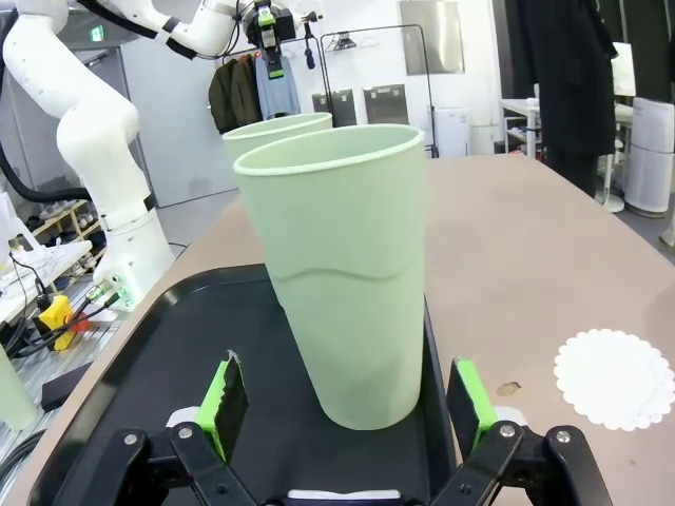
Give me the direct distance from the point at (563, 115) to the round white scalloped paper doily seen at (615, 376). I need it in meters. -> 1.876 m.
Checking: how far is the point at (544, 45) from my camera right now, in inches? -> 61.0 in.
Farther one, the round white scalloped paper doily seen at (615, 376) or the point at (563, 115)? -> The point at (563, 115).
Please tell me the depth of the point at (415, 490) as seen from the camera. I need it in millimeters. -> 170 mm.
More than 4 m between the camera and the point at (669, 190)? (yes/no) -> No.
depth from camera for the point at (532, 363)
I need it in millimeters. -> 237 mm.
